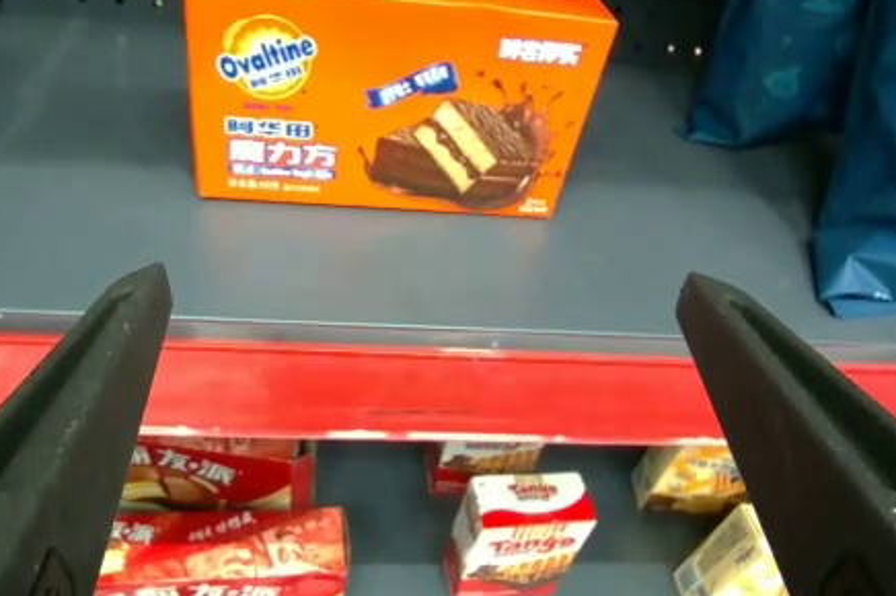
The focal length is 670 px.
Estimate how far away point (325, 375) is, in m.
0.272
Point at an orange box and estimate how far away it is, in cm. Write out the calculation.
Pixel: (395, 83)
Endpoints: (189, 71), (588, 108)
Size in the image = sqrt((588 - 189)**2 + (108 - 71)**2) = 401 px
Physical size ~ 17.4 cm
Depth = focal length * physical size / size in the image = 670 * 17.4 / 401 = 29.1 cm
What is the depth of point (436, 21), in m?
0.272
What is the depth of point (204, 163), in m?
0.311
